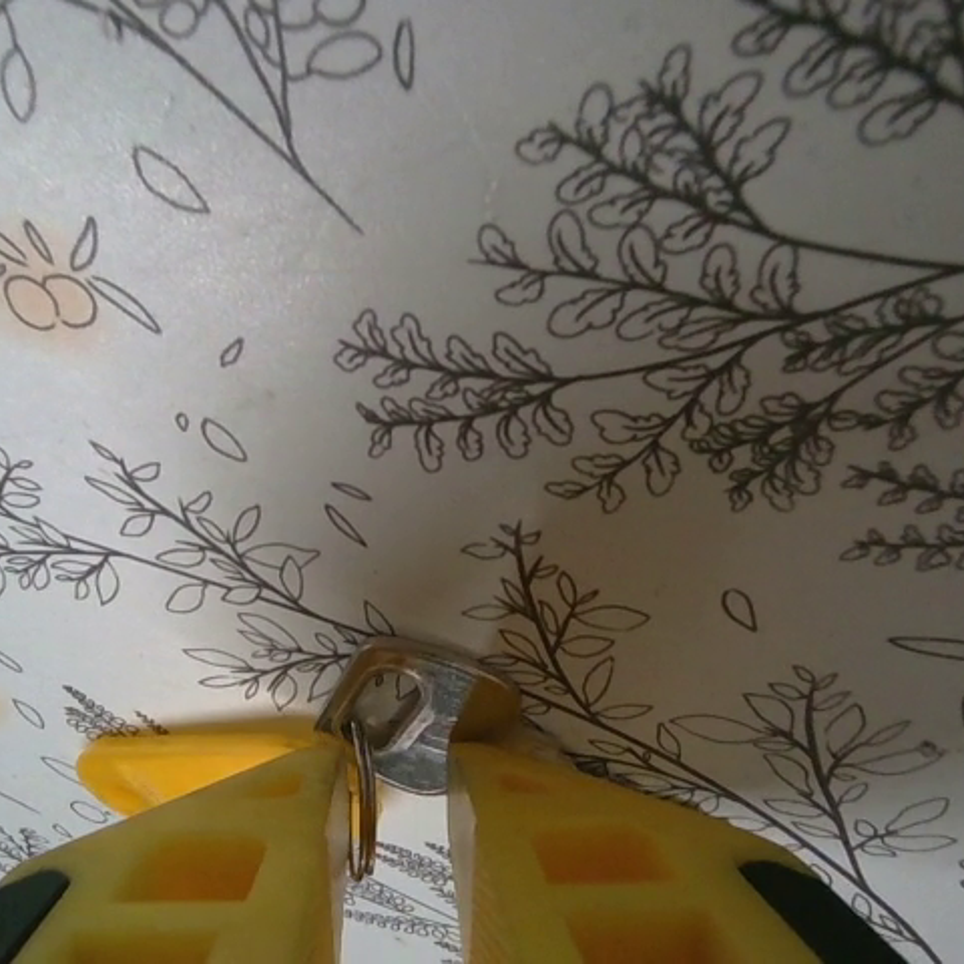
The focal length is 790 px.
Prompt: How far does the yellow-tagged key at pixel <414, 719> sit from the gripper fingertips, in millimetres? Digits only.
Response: 8

